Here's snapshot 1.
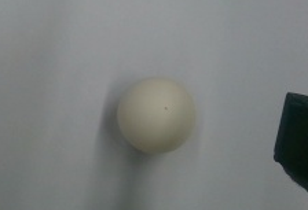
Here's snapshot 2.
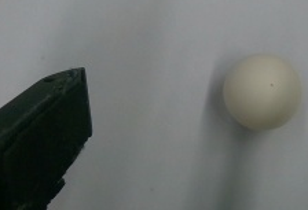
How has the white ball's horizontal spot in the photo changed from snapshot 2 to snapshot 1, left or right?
left
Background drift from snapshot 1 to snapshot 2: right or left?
right
